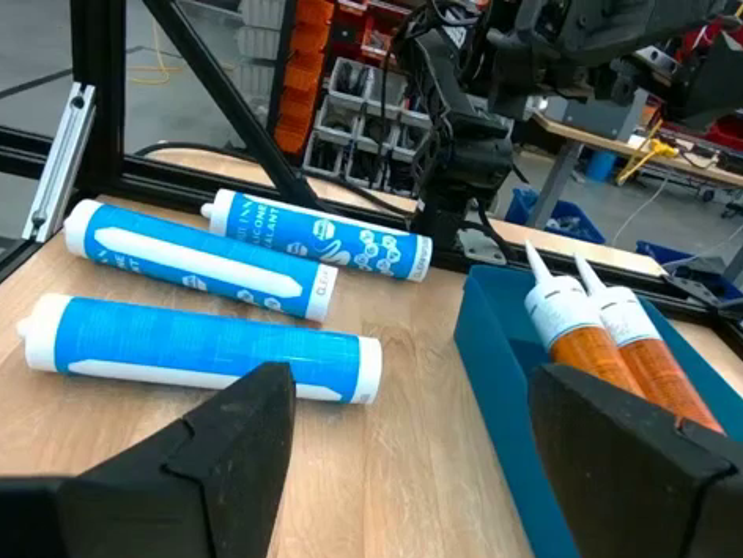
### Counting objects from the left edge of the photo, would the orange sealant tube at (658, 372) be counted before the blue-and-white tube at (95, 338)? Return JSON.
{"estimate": "no"}

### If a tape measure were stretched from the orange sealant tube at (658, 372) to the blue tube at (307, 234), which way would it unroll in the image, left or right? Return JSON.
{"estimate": "left"}

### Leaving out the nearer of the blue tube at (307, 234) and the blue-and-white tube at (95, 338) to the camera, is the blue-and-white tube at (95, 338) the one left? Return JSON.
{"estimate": "no"}

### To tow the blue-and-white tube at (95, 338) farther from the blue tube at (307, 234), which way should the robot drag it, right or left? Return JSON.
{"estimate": "left"}

